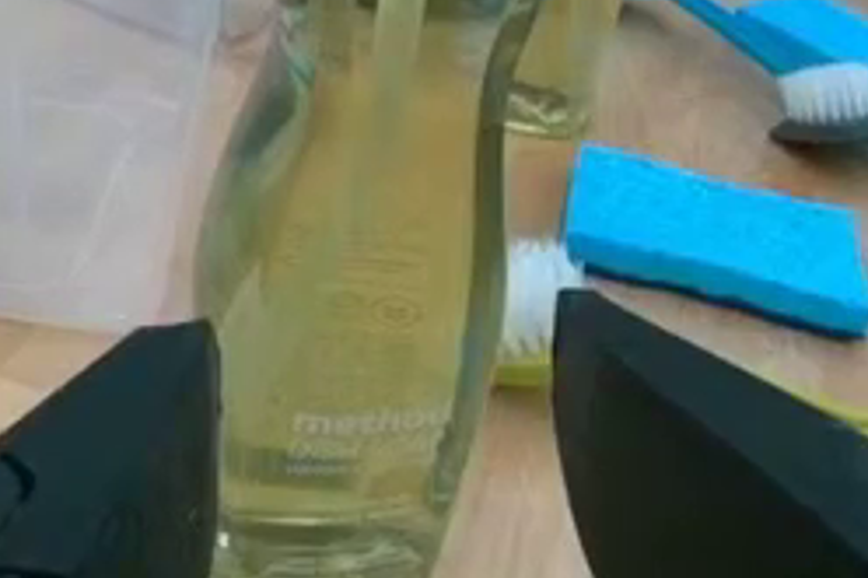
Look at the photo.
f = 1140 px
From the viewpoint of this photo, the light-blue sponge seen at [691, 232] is 40 centimeters away.
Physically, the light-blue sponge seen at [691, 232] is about 10 centimeters in length.
